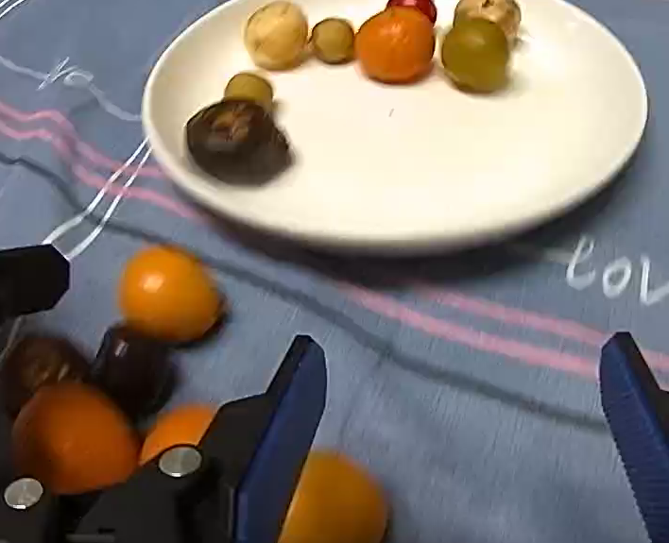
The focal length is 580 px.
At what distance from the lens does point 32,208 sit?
266 mm

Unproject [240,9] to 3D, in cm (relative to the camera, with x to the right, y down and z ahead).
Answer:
(-6.5, -15.9, 33.5)

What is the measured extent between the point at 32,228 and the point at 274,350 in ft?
0.475

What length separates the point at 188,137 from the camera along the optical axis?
0.254 metres

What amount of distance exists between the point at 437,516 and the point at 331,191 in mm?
148

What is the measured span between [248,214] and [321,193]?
5.6 cm

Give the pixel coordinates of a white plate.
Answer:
(598, 150)

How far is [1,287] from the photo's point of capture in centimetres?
13.0

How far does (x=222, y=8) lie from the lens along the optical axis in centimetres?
32.8

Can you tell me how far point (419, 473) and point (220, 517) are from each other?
11.1cm

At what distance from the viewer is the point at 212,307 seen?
21.4 centimetres

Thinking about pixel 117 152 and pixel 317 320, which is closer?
pixel 317 320

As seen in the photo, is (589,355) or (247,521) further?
(589,355)

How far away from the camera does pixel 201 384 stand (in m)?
0.207

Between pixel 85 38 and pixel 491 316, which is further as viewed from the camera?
pixel 85 38

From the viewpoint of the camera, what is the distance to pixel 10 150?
312 mm

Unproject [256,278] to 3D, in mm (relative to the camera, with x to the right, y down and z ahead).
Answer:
(-31, 3, 230)

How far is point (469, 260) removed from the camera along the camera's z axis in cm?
23.1
